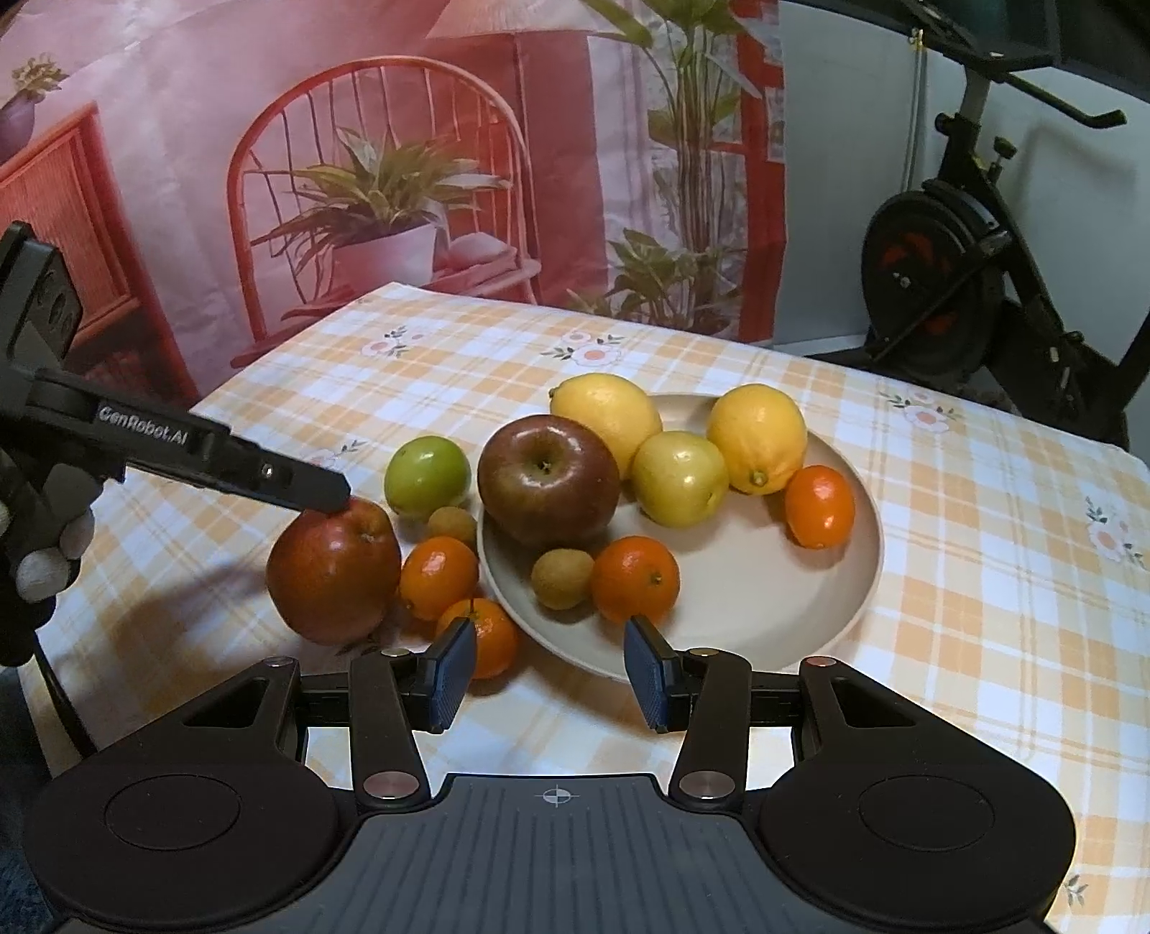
Measured across, the dark red apple @ (x=548, y=478) comes to 0.061 m.
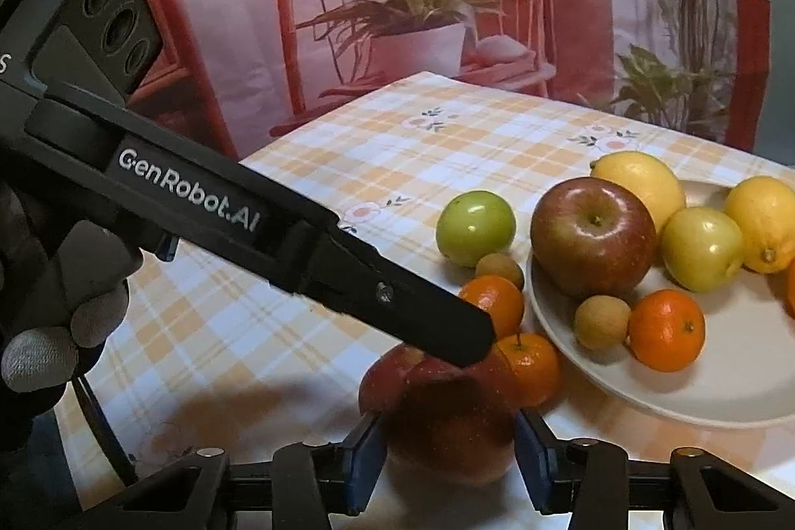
Measured across, the green apple @ (x=478, y=222) comes to 0.048 m.
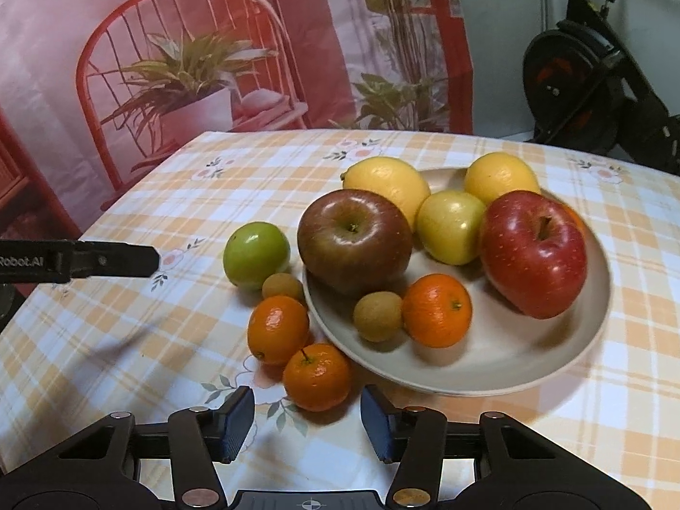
Measured across, the green fruit @ (x=257, y=251) comes to 0.048 m.
